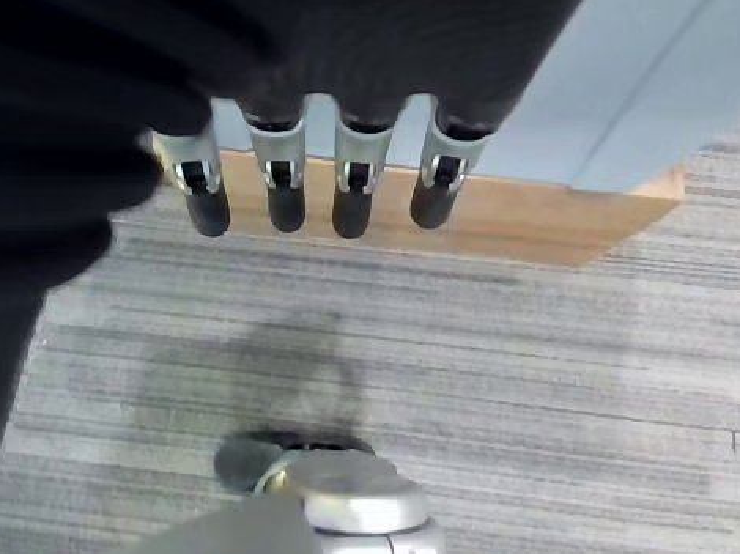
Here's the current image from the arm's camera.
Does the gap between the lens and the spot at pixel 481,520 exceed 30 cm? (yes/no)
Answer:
yes
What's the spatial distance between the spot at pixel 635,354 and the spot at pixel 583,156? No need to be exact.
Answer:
33 cm
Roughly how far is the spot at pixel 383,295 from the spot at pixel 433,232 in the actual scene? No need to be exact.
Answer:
10 cm
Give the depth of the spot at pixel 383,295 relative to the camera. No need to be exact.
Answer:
65 cm
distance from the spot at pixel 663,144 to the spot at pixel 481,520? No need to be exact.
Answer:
43 cm
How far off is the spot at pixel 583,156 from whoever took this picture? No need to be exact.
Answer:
46 cm
